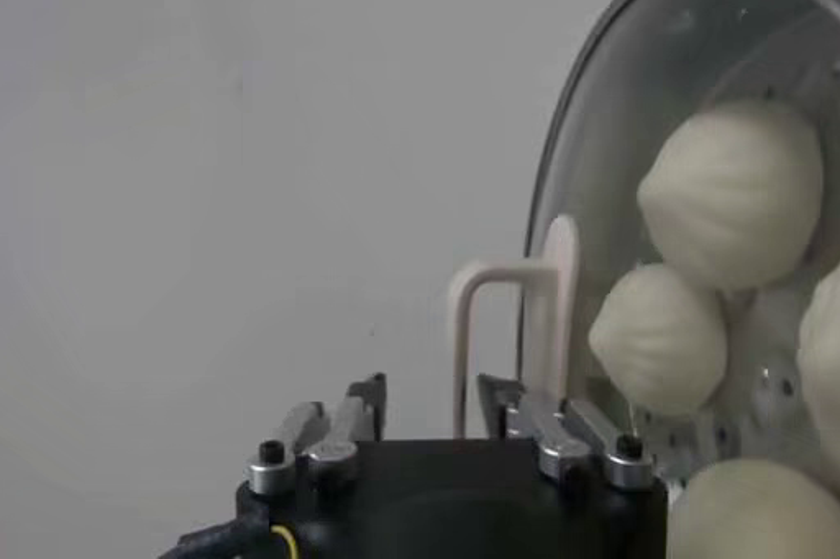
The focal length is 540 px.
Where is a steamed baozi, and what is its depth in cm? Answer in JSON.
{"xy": [730, 194], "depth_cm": 20.4}
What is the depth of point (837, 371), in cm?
12.9
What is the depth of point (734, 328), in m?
0.25
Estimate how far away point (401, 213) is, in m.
0.51
